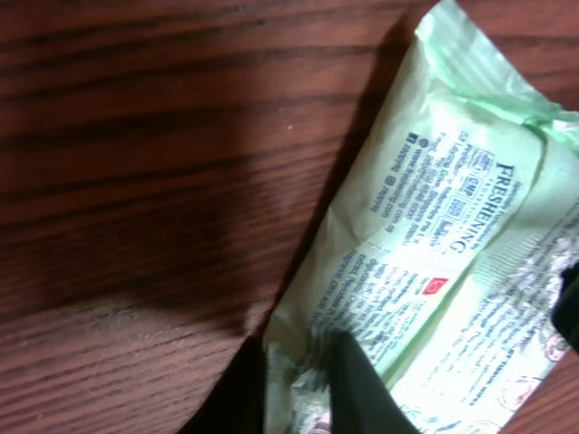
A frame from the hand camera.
The point at (101, 118) is how far from the camera?
Answer: The depth is 73 millimetres.
Please determine how far apart the point at (303, 392) and the point at (4, 146) are.
Answer: approx 78 millimetres
Which of the point at (251, 257) and the point at (4, 146) is the camera farther from?
Answer: The point at (251, 257) is further.
I'm checking: the point at (466, 350) further than 200 millimetres from the camera? Yes or no?
Answer: No.
